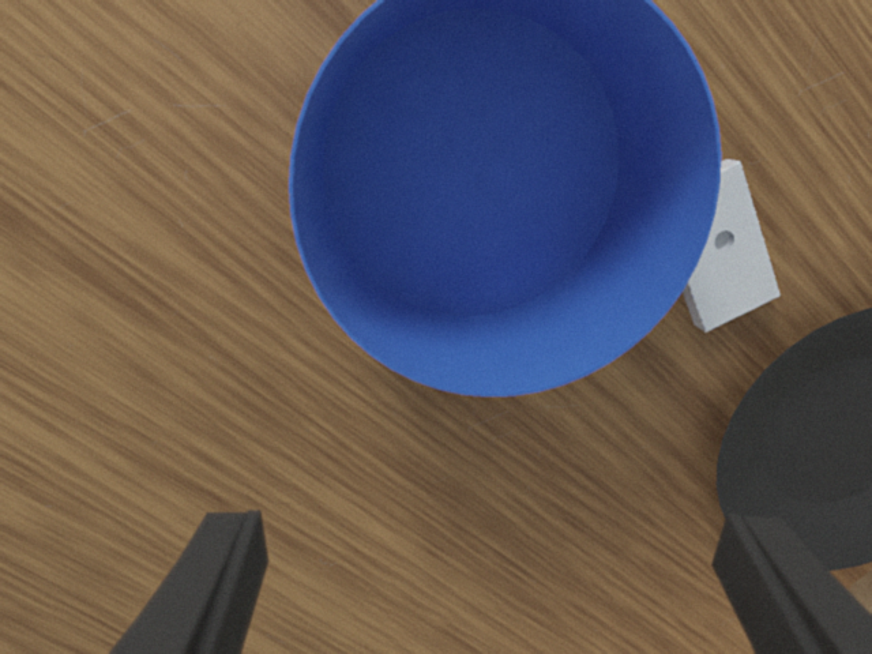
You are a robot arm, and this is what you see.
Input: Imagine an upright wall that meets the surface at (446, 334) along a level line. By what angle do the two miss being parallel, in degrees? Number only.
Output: 4
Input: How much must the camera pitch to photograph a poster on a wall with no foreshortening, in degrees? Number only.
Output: 69
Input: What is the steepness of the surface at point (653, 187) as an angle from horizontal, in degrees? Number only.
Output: 87
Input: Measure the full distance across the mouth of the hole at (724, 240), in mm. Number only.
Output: 11
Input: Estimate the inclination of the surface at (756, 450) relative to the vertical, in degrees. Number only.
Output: 67
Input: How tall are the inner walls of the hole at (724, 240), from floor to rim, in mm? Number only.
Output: 5
